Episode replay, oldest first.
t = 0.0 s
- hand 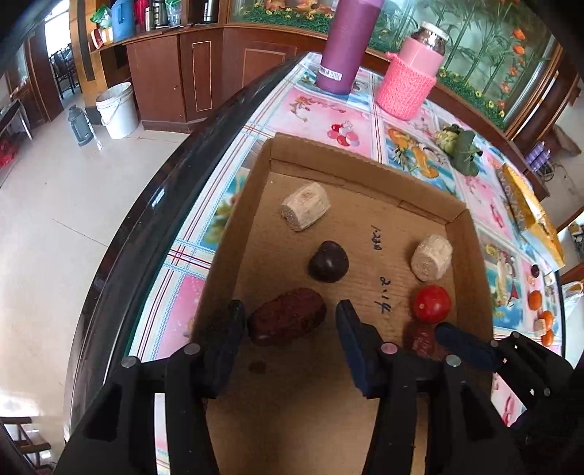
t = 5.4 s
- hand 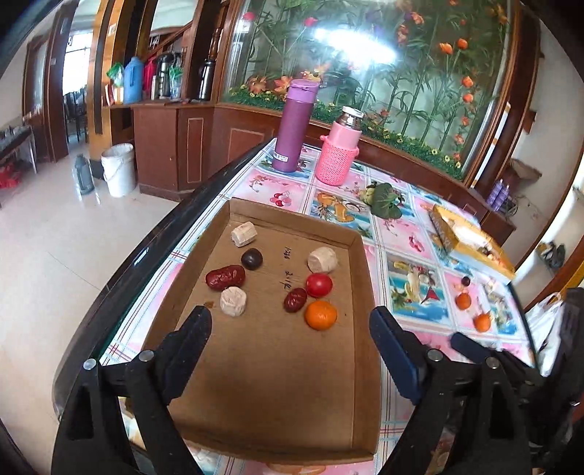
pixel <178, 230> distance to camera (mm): 301
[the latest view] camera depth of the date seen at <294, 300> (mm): 237
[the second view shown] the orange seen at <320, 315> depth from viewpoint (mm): 224
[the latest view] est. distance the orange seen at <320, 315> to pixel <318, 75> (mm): 1341
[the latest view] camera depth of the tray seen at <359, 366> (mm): 204
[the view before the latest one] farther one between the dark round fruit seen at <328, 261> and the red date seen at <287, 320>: dark round fruit
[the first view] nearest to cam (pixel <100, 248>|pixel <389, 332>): pixel <389, 332>
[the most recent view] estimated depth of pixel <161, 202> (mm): 1483
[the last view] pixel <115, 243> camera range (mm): 1110
